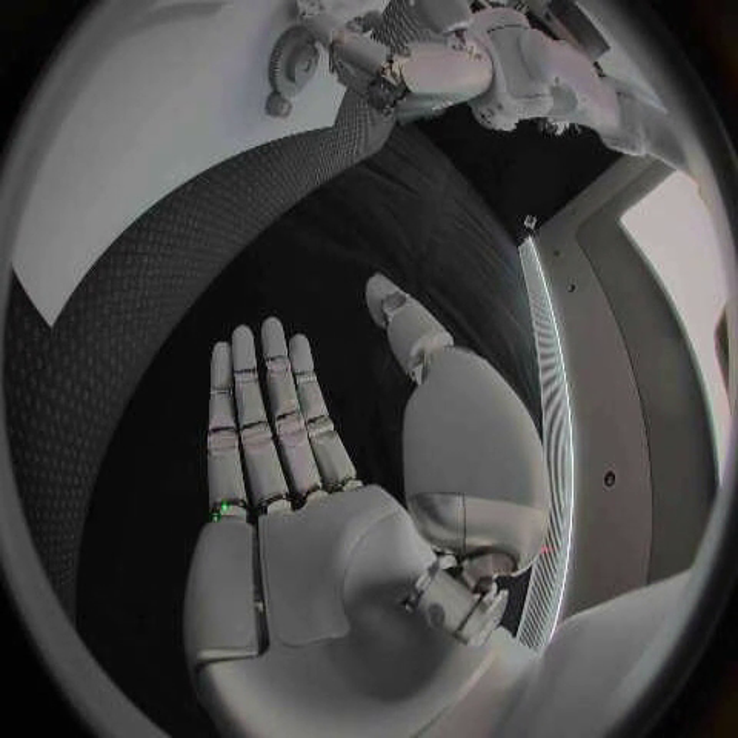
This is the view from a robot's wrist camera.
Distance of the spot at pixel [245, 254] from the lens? 25.5 cm
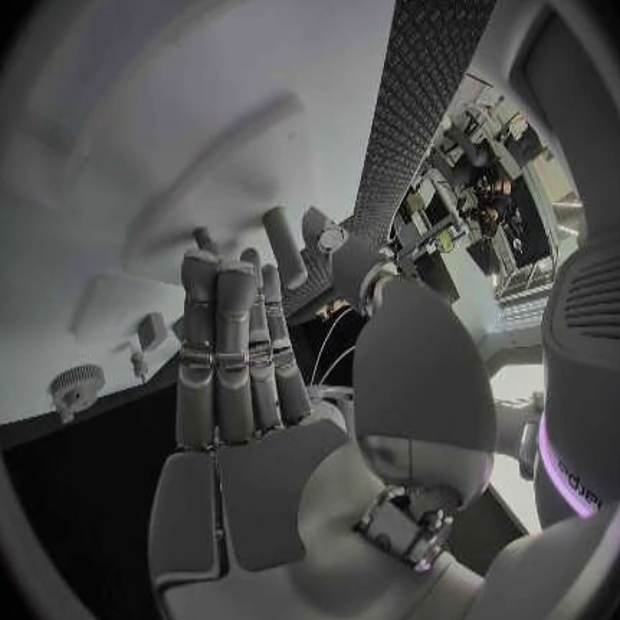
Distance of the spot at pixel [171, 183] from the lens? 6.4 cm
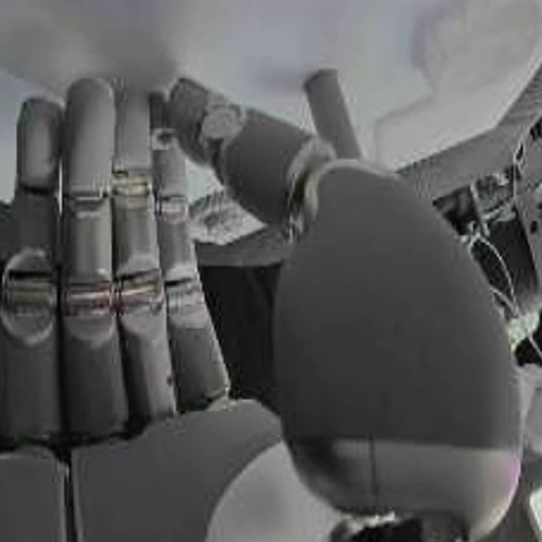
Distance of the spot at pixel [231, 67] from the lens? 11.6 cm
